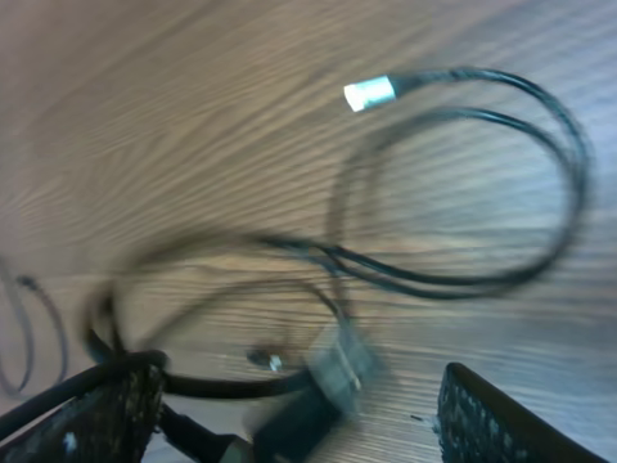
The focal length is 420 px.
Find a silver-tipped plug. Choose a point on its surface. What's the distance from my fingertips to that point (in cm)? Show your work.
Where the fingertips would meet: pixel (303, 382), depth: about 9.5 cm
Silver-tipped plug: pixel (369, 94), depth: about 26.8 cm
Ahead = object depth - fingertip depth = 26.8 - 9.5 = 17.3 cm
Right of the fingertips: about 4.2 cm
Down from the fingertips: about -12.1 cm
Distance = sqrt(ahead^2 + right^2 + down^2) = sqrt(17.3^2 + 4.2^2 + (-12.1)^2) = 21.5 cm
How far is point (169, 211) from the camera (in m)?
0.39
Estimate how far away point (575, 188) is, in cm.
20.7
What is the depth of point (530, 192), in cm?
21.8
